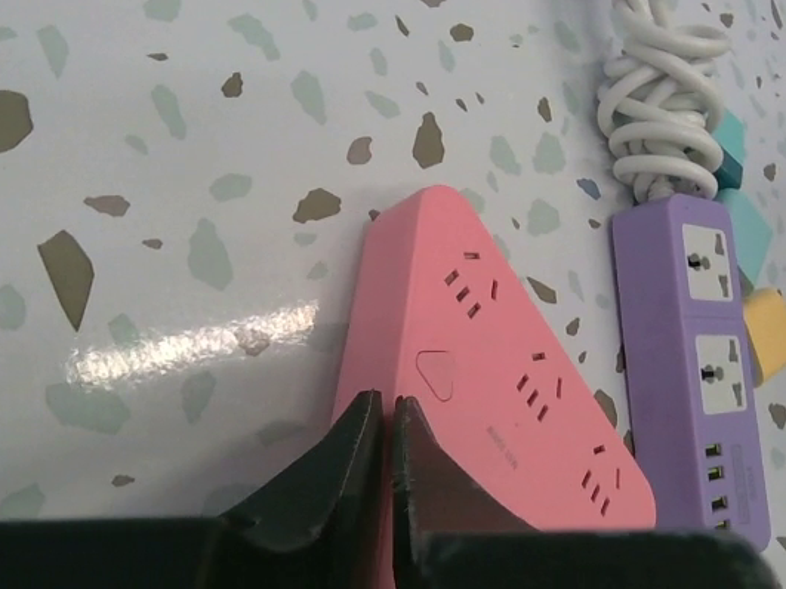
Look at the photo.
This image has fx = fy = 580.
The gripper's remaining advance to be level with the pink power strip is twenty-nine millimetres.
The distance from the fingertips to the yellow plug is two hundred thirty-six millimetres.
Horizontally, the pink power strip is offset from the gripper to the right.
